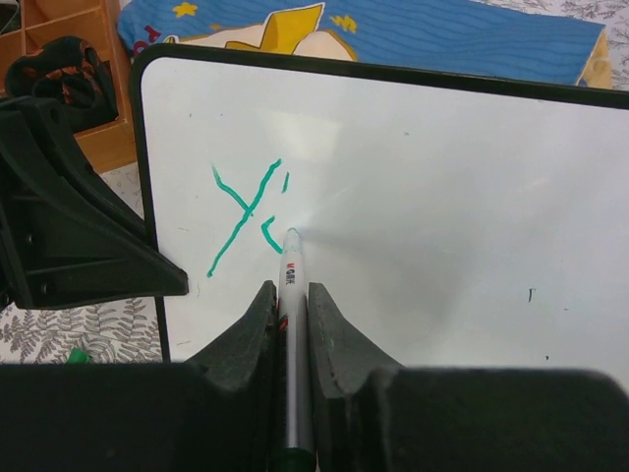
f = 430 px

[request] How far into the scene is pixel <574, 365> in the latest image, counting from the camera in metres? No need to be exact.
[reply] 0.21 m.
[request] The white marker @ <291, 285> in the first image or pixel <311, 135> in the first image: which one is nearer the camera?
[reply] The white marker @ <291, 285> in the first image is in front.
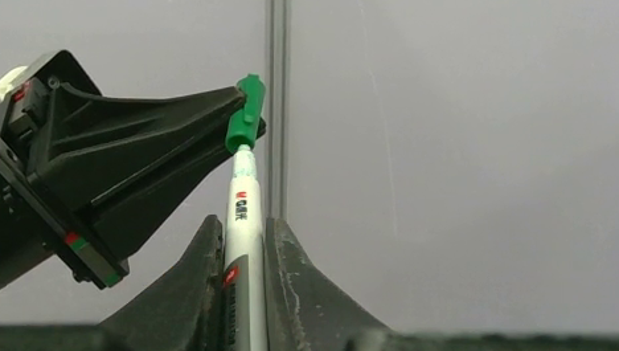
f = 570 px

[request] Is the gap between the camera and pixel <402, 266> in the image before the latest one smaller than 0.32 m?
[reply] Yep.
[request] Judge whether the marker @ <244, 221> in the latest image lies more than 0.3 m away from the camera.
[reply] Nope.
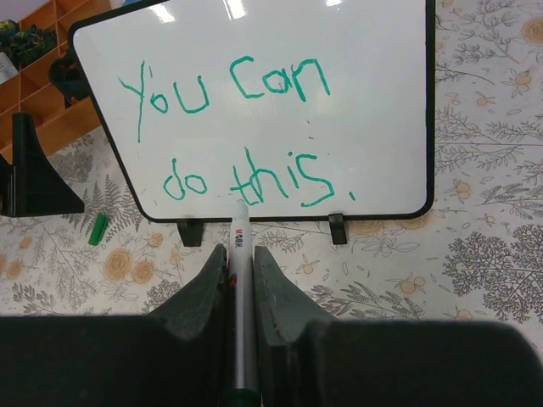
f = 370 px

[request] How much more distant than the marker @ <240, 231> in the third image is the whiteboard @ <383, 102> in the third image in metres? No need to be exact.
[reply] About 0.12 m.
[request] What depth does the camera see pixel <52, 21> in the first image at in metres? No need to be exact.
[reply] Its depth is about 0.42 m.
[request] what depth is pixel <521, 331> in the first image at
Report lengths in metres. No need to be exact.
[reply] 0.20 m.
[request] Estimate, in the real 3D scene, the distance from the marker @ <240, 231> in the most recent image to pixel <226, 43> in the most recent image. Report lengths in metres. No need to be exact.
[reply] Somewhere around 0.19 m.
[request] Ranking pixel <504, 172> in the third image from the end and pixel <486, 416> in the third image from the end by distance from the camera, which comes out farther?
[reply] Pixel <504, 172> in the third image from the end is further.
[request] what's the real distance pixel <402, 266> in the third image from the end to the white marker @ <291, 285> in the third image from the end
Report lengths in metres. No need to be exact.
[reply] I get 0.08 m.
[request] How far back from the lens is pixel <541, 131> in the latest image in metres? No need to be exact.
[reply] 0.35 m or so.
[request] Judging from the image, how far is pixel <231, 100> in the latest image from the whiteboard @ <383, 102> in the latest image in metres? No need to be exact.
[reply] It's about 0.12 m.
